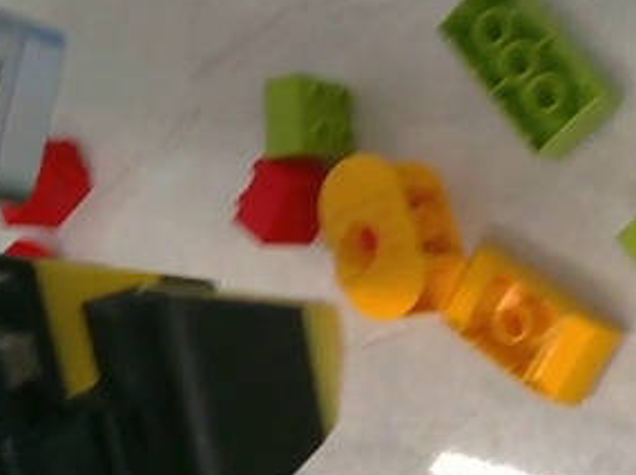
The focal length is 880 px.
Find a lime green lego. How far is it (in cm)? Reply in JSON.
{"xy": [543, 83], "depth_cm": 30.0}
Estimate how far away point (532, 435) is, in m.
0.326
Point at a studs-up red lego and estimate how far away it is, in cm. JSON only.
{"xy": [65, 179], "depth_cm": 44.2}
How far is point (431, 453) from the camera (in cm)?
35.0
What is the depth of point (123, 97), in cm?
44.1
